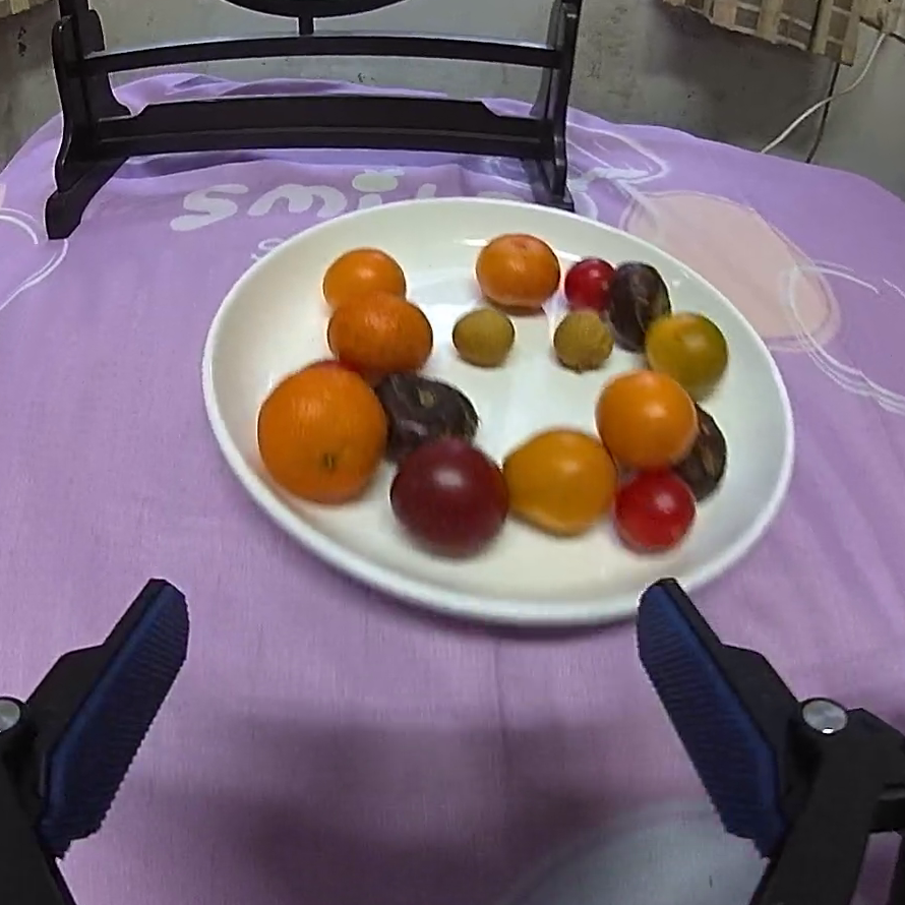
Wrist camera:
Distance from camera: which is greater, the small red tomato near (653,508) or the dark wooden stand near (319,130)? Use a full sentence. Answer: Looking at the small red tomato near (653,508) and the dark wooden stand near (319,130), the one further back is the dark wooden stand.
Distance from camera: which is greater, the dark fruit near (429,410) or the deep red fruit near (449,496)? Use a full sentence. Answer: Looking at the dark fruit near (429,410) and the deep red fruit near (449,496), the one further back is the dark fruit.
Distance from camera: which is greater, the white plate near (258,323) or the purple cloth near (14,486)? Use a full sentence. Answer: Looking at the white plate near (258,323) and the purple cloth near (14,486), the one further back is the white plate.
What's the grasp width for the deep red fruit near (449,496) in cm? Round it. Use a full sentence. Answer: The deep red fruit near (449,496) is roughly 4 centimetres across.
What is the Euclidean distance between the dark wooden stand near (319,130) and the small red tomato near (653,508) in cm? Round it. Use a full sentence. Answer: Measured in 3D, the distance from the dark wooden stand near (319,130) to the small red tomato near (653,508) is 34 centimetres.
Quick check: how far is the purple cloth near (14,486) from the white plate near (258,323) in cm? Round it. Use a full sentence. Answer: The purple cloth near (14,486) and the white plate near (258,323) sit about 13 centimetres from each other.
